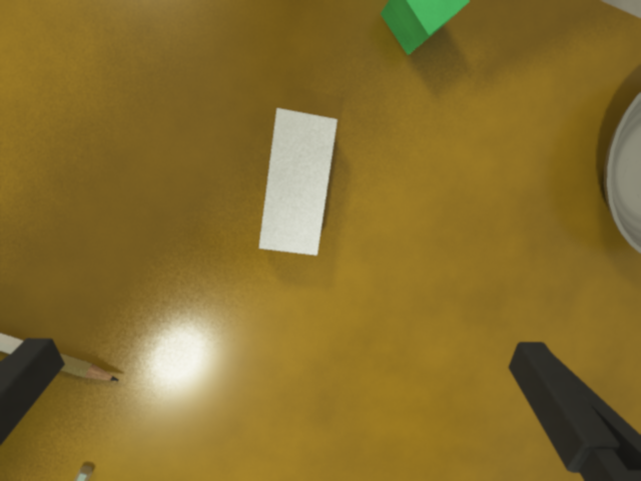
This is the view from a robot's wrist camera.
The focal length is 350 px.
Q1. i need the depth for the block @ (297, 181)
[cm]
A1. It's 20.0 centimeters away.

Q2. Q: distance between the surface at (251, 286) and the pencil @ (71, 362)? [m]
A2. It comes to 0.116 meters.

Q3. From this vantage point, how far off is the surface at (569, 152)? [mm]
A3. I'd estimate 251 millimeters.

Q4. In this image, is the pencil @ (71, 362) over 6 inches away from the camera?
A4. Yep

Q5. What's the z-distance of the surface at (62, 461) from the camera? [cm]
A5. Maybe 22.8 centimeters.

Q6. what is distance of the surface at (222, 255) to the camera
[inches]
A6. Approximately 8.9 inches.

